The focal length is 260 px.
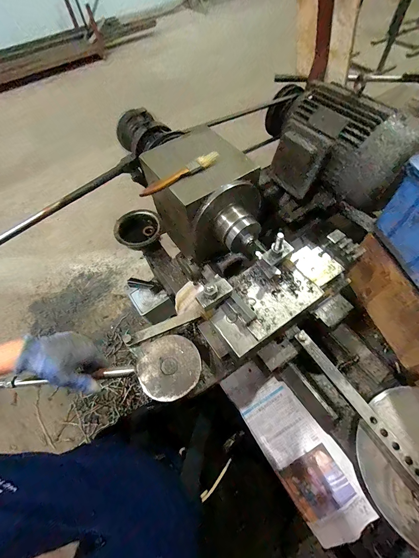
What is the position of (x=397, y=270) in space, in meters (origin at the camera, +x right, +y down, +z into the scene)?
(0.352, -0.017, 0.481)

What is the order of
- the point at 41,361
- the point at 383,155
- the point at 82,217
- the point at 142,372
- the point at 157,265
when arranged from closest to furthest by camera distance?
the point at 41,361 < the point at 142,372 < the point at 383,155 < the point at 157,265 < the point at 82,217

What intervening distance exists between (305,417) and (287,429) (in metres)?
0.039

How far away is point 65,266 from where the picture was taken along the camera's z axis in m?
1.687

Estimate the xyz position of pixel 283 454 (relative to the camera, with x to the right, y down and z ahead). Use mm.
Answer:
(132, 315, 460)

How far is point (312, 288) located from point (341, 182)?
11.92 inches

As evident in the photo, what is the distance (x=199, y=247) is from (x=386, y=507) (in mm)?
492

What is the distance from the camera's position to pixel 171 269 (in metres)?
0.709

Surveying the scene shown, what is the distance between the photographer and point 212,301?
38.0cm

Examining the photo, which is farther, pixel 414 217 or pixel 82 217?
pixel 82 217

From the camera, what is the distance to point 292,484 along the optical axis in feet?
1.451

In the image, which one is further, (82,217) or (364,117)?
(82,217)

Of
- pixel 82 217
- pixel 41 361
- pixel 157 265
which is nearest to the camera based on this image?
pixel 41 361

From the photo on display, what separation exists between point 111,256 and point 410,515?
168.7cm

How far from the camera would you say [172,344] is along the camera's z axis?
0.419m

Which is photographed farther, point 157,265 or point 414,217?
point 157,265

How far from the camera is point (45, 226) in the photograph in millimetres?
1731

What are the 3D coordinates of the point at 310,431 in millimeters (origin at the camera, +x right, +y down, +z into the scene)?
(179, 272, 457)

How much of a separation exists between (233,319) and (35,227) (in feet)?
5.881

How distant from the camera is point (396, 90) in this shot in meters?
1.187

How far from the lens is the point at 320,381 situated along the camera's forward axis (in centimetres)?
43.8

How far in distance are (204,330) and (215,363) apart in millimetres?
58

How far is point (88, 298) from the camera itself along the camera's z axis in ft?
5.128
